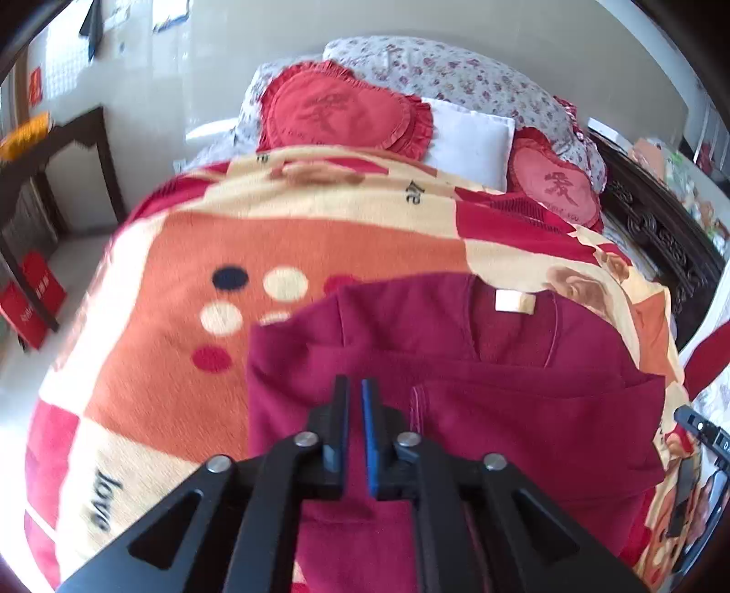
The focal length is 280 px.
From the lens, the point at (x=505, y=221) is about 32.7 centimetres away.
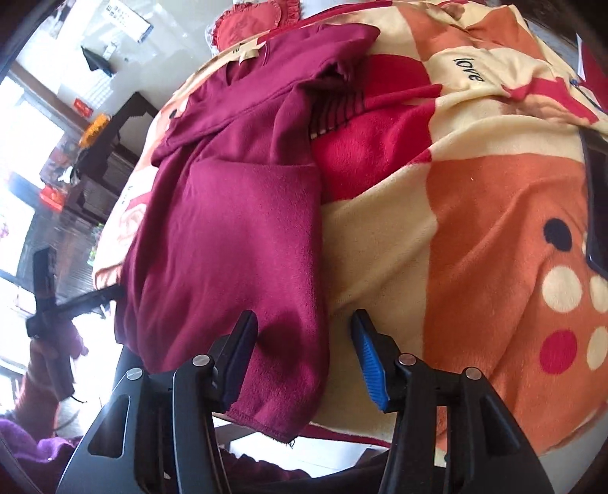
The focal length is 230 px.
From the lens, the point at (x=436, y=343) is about 10.4 centimetres away.
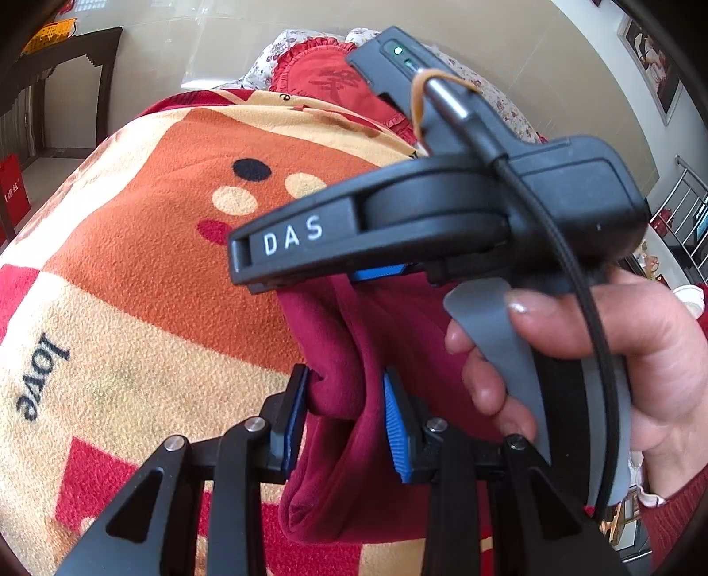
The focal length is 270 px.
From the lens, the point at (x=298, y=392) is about 10.3 centimetres away.
